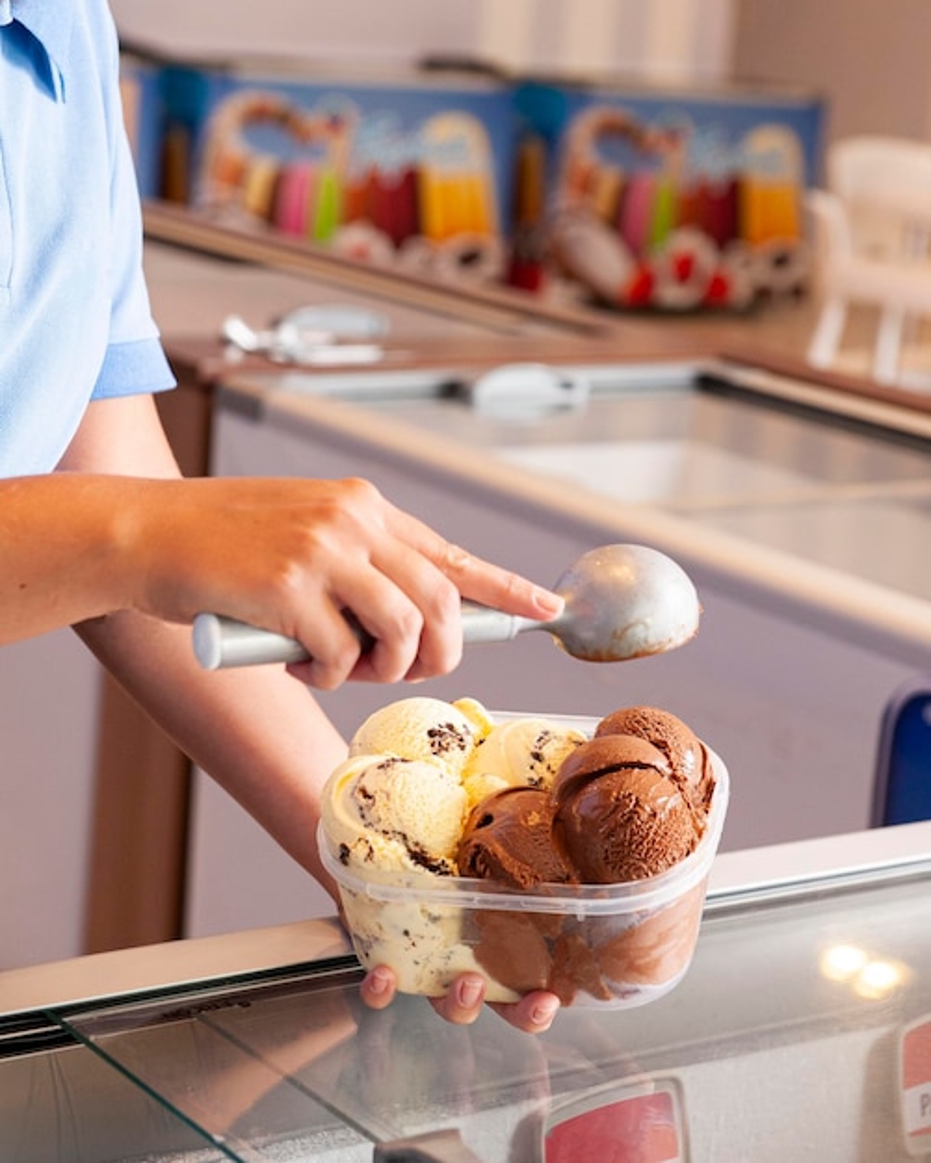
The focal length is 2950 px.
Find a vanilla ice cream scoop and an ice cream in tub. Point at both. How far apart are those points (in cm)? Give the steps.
Vanilla ice cream scoop: pixel (394, 814), depth ≈ 116.1 cm
Ice cream in tub: pixel (524, 849), depth ≈ 114.0 cm
Difference across the image ≈ 5.2 cm
Depth difference = 116.1 - 114.0 = 2.1 cm
Straight-line distance = sqrt(difference across the image^2 + depth difference^2) = sqrt(5.2^2 + 2.1^2) = 5.6 cm
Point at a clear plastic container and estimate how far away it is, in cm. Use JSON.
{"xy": [534, 926], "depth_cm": 114.1}
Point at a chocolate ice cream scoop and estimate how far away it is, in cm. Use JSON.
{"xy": [625, 825], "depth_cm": 113.5}
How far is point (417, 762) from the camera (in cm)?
119.3
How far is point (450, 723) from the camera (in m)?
1.23
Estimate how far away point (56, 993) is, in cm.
116.1
